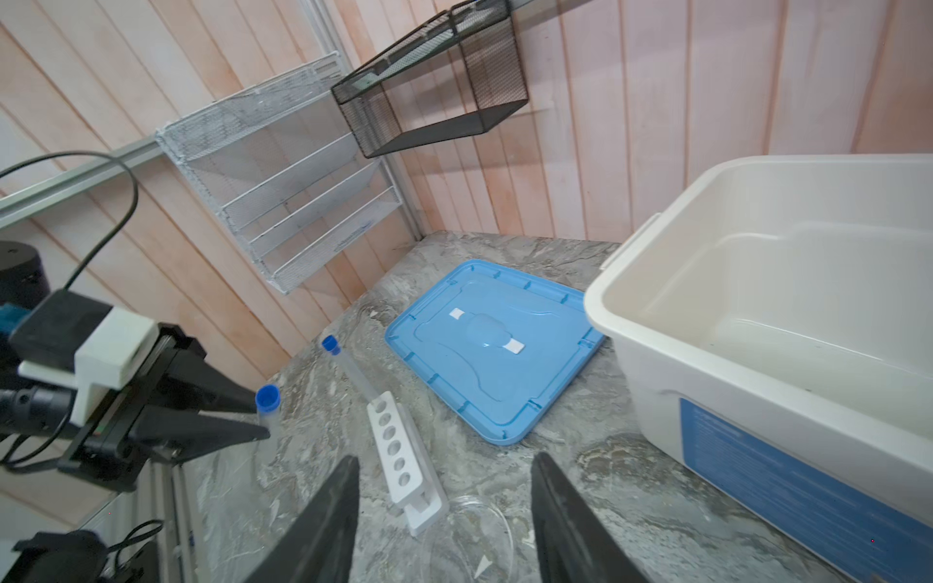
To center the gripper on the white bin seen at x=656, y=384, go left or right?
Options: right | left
right
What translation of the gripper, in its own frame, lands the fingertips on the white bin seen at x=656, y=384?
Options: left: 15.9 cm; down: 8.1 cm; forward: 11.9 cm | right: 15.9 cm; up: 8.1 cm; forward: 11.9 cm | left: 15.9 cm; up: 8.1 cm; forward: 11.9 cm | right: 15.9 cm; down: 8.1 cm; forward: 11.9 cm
right: 15.9 cm; down: 8.1 cm; forward: 11.9 cm
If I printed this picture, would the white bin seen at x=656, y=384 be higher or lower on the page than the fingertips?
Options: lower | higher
higher
